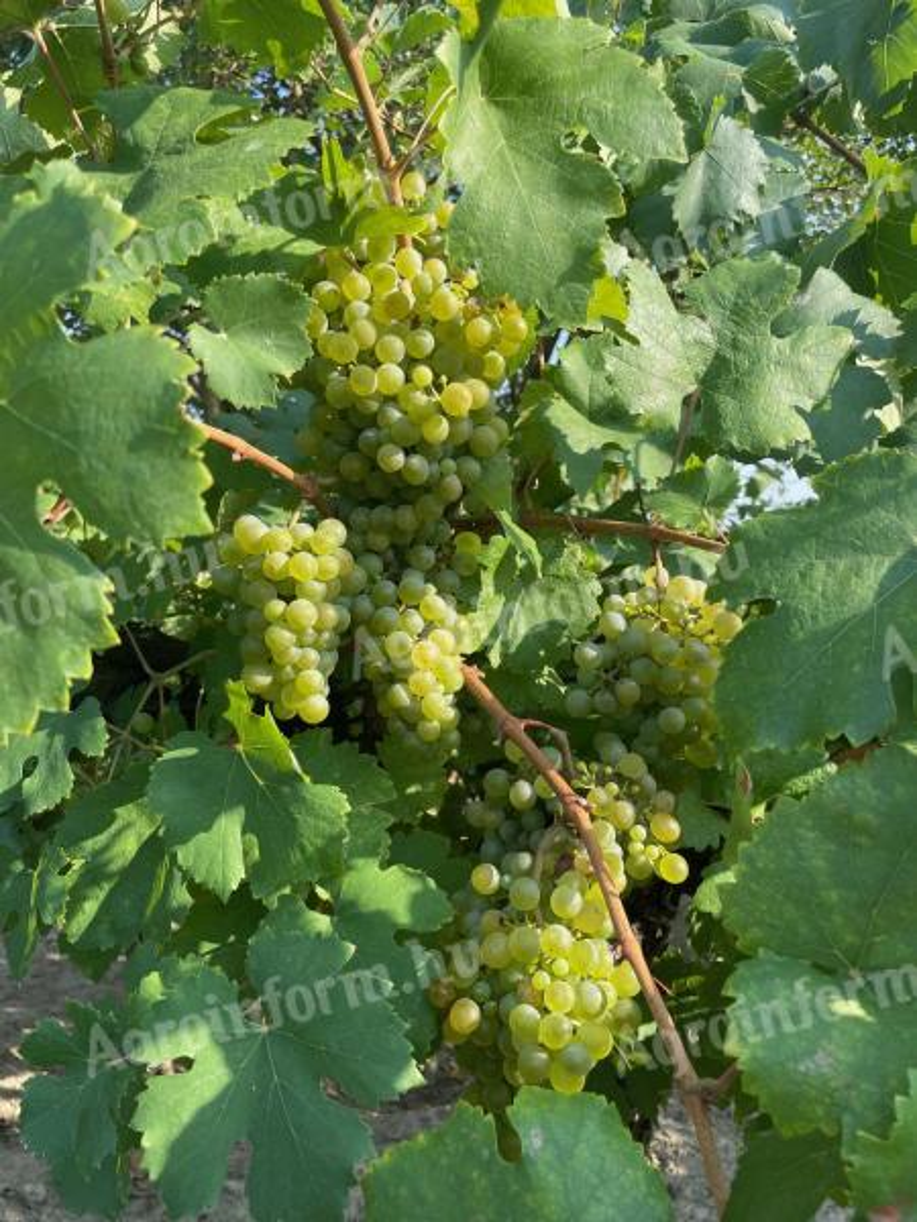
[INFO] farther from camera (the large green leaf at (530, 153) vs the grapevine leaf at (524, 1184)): The large green leaf.
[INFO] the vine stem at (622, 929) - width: 0.008 m.
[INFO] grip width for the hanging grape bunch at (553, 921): 0.094 m.
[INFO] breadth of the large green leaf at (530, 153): 0.136 m.
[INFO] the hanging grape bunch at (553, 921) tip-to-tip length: 0.188 m.
